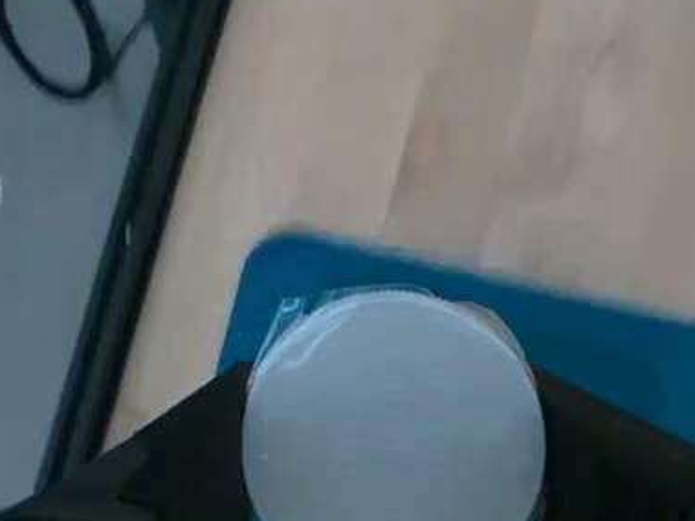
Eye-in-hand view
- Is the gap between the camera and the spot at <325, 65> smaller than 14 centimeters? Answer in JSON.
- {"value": false}
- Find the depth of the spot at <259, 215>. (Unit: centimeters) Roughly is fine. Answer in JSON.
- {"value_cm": 30}
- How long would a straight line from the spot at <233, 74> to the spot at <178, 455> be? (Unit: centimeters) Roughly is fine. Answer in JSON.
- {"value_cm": 28}
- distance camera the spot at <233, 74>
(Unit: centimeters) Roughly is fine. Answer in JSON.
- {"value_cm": 32}
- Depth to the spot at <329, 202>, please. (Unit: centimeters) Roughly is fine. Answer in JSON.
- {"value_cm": 30}
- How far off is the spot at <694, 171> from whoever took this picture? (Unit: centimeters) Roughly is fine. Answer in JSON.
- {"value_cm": 27}
